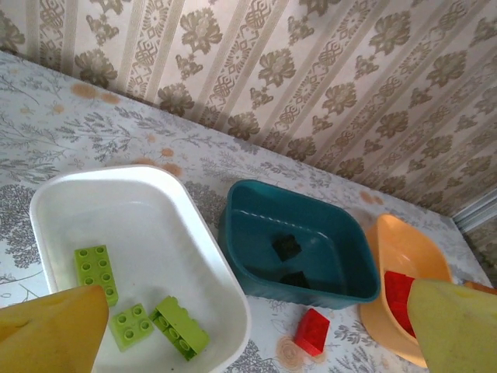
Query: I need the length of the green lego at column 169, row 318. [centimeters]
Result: 6.2
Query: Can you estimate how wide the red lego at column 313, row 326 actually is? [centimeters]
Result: 3.6
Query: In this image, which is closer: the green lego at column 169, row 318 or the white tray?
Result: green lego
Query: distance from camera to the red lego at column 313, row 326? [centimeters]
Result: 38.9
